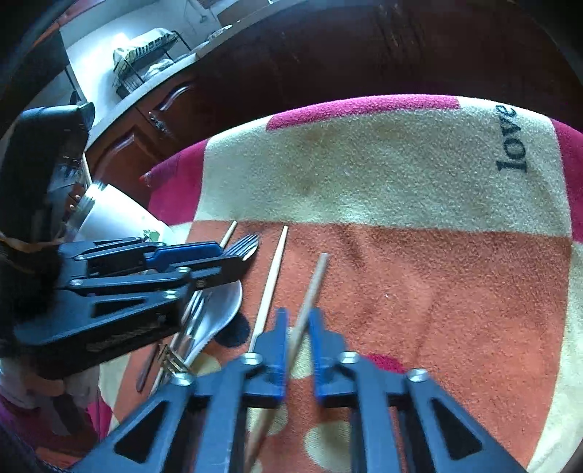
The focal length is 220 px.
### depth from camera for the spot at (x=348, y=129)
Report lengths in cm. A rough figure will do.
14 centimetres

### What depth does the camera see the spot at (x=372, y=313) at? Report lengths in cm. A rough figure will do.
11 centimetres

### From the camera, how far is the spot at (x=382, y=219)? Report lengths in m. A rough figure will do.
0.13 metres

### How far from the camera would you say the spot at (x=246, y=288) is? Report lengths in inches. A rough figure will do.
6 inches

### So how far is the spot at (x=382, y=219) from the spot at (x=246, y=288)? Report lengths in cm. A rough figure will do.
11 centimetres

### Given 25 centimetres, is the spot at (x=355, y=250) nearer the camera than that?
yes

